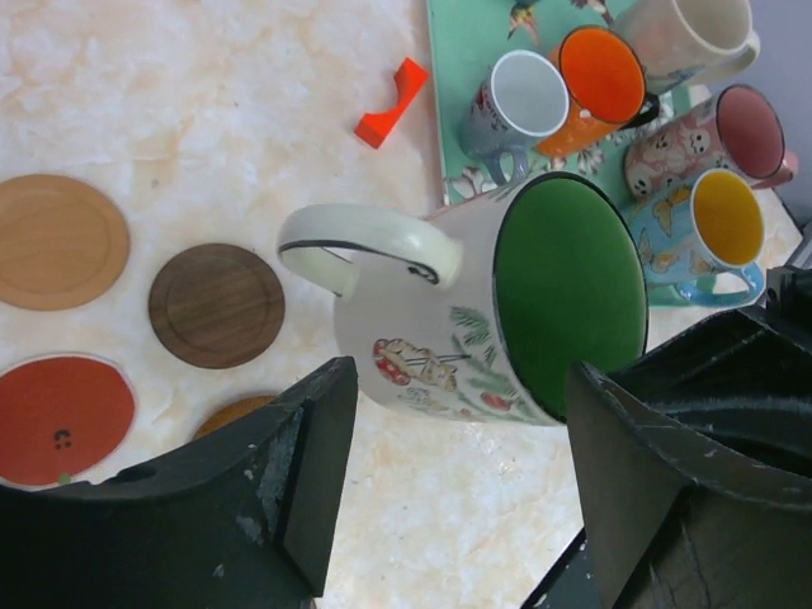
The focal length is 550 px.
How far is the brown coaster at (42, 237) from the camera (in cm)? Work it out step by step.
True span ≈ 8.9 cm
Opposite edges: (44, 175), (44, 310)
Span in pixels = 310 - 175 = 135 px
Distance = focal length × true span / span in pixels = 550 × 8.9 / 135 = 36.3 cm
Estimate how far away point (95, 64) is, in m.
0.38
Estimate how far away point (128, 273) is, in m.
0.37
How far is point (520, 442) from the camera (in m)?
0.48
